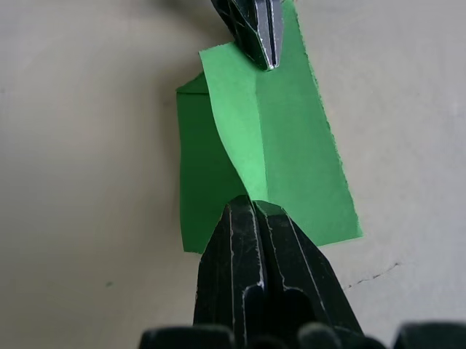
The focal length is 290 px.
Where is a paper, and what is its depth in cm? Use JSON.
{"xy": [277, 142], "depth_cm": 12.6}
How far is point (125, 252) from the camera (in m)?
0.102
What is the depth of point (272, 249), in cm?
6.7
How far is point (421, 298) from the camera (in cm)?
10.4
